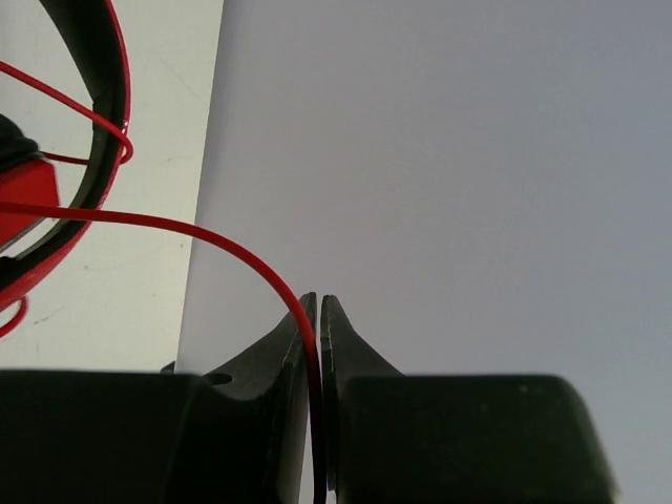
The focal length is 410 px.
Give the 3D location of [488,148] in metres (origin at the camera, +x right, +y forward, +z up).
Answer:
(0.172, 0.463, 0.124)

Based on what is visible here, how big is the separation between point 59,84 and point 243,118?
233mm

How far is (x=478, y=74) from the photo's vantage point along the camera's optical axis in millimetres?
452

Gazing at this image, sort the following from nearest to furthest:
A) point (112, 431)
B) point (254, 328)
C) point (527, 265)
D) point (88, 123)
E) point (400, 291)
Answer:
point (112, 431) < point (88, 123) < point (527, 265) < point (400, 291) < point (254, 328)

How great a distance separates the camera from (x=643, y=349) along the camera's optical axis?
0.45 meters

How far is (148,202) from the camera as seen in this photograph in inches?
20.34

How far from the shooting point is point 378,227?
52.6 cm

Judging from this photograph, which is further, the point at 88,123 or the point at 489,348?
the point at 489,348

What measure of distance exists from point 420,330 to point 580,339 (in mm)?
183

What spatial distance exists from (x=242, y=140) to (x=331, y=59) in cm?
16.3

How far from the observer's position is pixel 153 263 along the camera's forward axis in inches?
22.08

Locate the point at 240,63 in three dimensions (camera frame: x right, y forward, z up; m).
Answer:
(-0.129, 0.551, 0.263)

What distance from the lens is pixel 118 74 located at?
173 mm

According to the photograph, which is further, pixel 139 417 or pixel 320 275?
pixel 320 275

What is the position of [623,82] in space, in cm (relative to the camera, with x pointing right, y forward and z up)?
(28.8, 40.8, 17.7)

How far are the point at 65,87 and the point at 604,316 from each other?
0.60 metres

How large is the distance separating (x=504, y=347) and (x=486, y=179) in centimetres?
20.4

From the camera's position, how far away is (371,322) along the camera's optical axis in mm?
555

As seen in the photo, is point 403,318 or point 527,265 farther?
point 403,318

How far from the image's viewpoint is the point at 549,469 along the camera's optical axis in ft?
0.11

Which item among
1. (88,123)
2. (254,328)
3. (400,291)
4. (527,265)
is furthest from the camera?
(254,328)

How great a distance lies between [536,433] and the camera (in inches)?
1.37

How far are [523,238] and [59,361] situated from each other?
1.805ft
